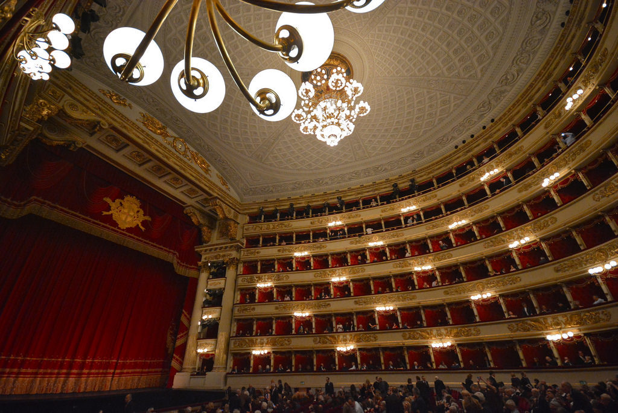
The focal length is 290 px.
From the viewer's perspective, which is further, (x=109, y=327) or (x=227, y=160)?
(x=227, y=160)

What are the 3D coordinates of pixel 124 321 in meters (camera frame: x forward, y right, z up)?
(11.38, -7.19, -4.48)

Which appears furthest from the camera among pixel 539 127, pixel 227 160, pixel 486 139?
pixel 227 160

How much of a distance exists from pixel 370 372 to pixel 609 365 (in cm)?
671

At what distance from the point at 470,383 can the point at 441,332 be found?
2945 mm

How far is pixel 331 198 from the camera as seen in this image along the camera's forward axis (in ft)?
53.4

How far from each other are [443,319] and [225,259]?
10.4m

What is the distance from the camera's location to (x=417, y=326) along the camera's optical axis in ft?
37.0

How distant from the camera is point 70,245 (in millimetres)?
10578

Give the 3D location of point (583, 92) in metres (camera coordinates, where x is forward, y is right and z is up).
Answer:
(8.59, 8.07, 3.36)

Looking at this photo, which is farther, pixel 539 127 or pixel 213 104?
pixel 539 127

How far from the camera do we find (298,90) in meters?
11.5

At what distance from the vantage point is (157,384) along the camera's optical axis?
1206 cm

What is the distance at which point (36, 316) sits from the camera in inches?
358

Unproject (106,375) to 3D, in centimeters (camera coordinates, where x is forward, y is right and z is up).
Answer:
(1038, -720, -600)

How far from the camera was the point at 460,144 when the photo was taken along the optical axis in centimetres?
1330

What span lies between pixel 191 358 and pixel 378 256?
31.5 feet

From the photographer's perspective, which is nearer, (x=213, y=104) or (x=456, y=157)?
(x=213, y=104)

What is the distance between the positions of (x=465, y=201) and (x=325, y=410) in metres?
10.2

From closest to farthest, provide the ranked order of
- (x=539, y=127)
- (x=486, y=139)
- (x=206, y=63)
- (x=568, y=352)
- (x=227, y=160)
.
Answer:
(x=206, y=63)
(x=568, y=352)
(x=539, y=127)
(x=486, y=139)
(x=227, y=160)

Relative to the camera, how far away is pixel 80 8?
582 cm

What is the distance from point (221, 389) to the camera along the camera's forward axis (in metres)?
11.7

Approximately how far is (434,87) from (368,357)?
1131cm
